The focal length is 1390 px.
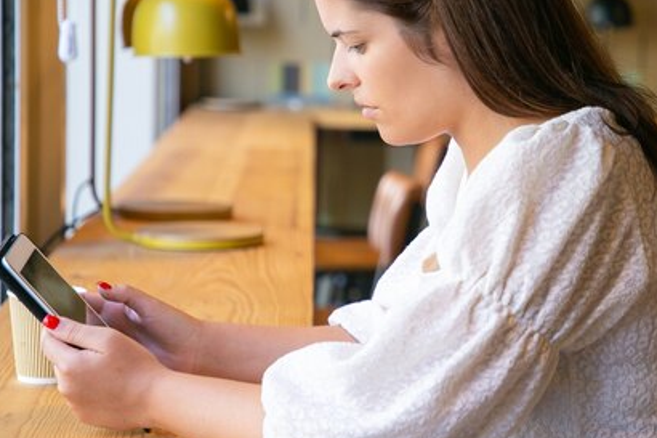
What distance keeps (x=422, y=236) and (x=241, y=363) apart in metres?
0.24

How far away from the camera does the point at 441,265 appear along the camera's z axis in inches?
44.6

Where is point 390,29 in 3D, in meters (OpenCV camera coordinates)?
(0.06, -0.17, 1.25)

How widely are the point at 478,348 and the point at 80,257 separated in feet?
3.71

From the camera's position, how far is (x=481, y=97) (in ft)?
4.10

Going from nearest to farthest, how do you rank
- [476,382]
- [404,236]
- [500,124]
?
[476,382] → [500,124] → [404,236]

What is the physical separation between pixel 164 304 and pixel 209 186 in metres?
1.47

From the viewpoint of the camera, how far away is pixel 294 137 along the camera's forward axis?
410 cm

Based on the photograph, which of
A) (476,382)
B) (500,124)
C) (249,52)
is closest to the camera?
(476,382)

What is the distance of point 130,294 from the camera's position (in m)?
1.47

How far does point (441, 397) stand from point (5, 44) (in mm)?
1218

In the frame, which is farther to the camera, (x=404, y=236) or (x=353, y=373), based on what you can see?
(x=404, y=236)

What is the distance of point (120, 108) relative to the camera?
4.20 metres

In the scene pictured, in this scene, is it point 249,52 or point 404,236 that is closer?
point 404,236

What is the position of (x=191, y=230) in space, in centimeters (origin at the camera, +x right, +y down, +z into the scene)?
(-23, 2, 230)

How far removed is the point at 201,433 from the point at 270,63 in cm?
422

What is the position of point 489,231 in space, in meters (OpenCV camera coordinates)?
(0.13, 0.01, 1.11)

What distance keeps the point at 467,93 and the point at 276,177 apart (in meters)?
1.97

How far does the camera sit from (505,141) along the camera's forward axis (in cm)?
117

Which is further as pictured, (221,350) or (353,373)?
(221,350)

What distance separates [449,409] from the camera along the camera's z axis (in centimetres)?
108

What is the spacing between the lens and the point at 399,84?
49.8 inches

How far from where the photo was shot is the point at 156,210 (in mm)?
2480
